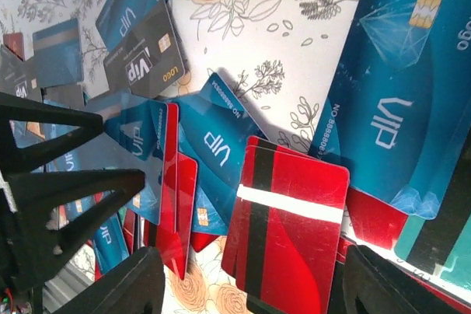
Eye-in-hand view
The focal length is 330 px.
Robot, how far forward along the gripper's axis is the blue chip card seen at (216, 123) from your fingertips? Answer: 10.5 centimetres.
how far to the blue VIP card seen at (429, 27) from the fingertips Answer: 10.6 centimetres.
lateral/vertical alignment correction for the blue chip card seen at (216, 123) Answer: Left: 2.4 centimetres, up: 0.1 centimetres.
